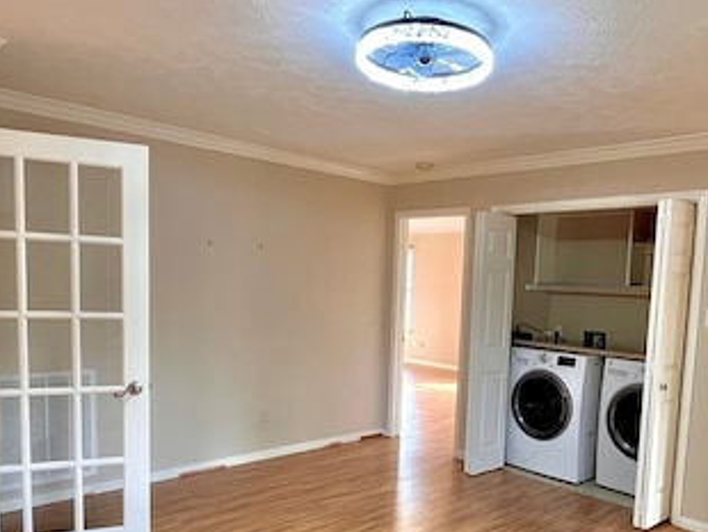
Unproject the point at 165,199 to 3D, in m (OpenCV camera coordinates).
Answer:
(-1.26, -0.42, 4.51)

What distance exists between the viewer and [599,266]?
203 inches

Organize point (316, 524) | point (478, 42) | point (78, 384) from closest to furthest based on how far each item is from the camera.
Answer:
point (478, 42) < point (78, 384) < point (316, 524)

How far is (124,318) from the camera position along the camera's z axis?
3.07 metres

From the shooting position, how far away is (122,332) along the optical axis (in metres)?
3.07

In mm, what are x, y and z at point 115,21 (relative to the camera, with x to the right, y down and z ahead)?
(-902, -918, 2659)

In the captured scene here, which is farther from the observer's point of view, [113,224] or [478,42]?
[113,224]

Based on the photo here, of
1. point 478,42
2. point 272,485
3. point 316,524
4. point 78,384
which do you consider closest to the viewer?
point 478,42

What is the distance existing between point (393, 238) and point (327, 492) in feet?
8.26

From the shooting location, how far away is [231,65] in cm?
304

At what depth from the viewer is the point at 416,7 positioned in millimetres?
2266

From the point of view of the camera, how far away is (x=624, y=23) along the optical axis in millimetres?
2282

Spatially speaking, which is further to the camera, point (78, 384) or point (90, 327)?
point (90, 327)

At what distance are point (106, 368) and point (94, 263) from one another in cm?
66

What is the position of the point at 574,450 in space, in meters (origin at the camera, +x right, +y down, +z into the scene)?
(1.66, 1.40, 4.35)

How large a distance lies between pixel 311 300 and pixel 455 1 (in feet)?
11.1

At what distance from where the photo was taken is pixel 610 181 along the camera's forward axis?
4.13 metres

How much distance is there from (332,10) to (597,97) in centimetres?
148

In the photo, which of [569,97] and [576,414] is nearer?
[569,97]

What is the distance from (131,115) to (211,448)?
2381 millimetres

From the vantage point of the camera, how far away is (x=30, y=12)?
264 centimetres

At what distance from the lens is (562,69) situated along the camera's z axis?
2.77 meters

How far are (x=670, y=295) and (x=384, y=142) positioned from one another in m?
2.16
